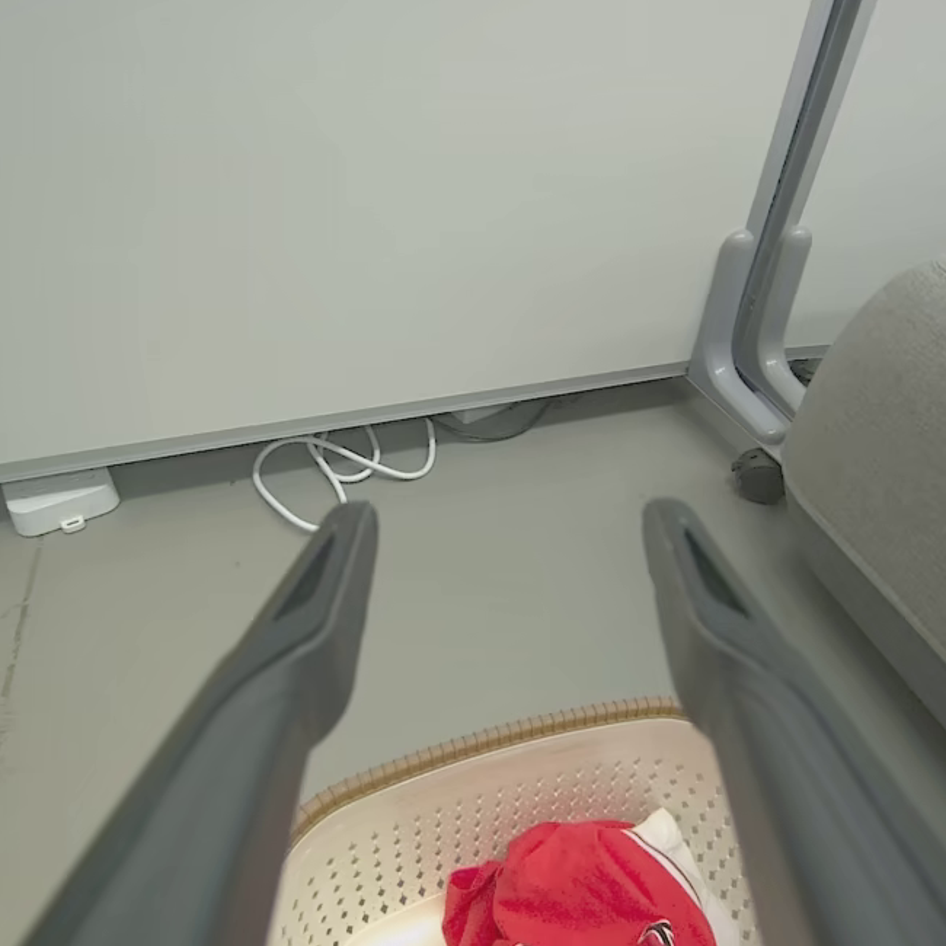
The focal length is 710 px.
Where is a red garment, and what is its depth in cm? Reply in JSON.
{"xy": [574, 923], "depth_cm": 36.3}
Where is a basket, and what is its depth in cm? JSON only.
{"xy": [425, 817], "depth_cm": 39.1}
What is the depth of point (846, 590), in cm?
60.2
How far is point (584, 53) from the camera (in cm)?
58.5
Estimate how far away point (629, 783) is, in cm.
44.2
